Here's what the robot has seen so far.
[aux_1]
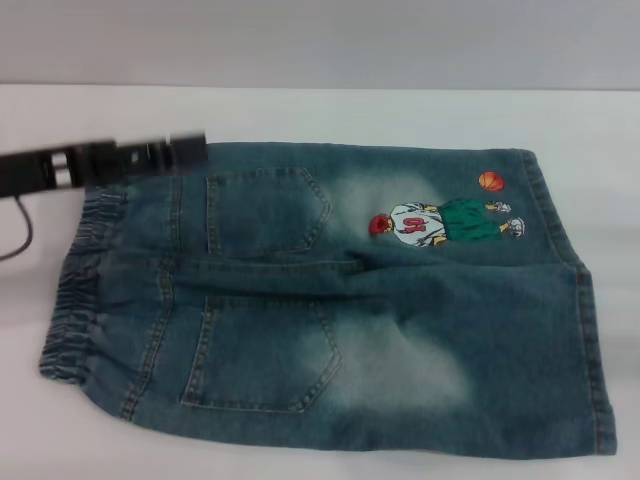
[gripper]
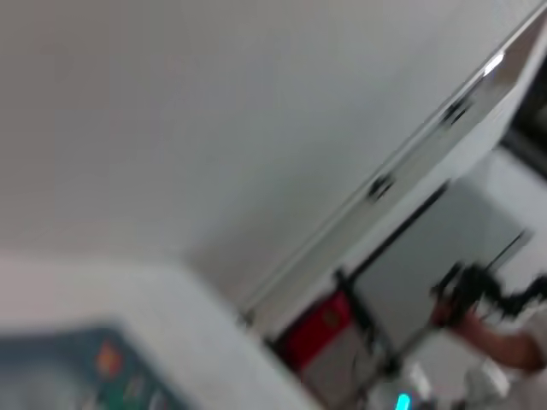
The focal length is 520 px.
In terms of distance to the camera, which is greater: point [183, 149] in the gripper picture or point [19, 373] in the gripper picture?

point [183, 149] in the gripper picture

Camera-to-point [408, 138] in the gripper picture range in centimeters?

133.5

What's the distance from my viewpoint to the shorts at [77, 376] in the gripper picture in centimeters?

52.7

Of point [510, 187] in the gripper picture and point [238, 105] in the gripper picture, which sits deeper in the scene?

point [510, 187] in the gripper picture

